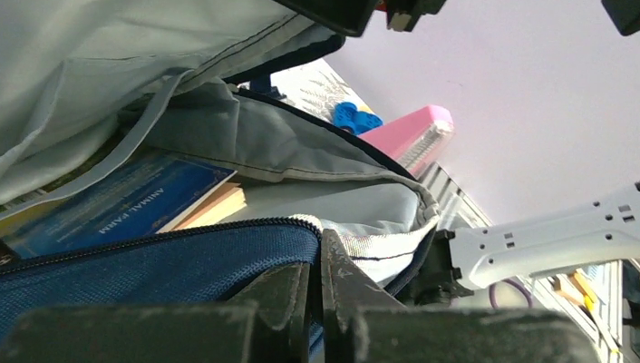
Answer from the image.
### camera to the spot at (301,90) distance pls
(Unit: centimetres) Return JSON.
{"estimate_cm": 67.7}

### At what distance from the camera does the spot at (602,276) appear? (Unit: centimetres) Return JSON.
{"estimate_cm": 93.3}

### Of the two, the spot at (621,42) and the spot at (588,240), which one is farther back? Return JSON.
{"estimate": "spot at (621,42)"}

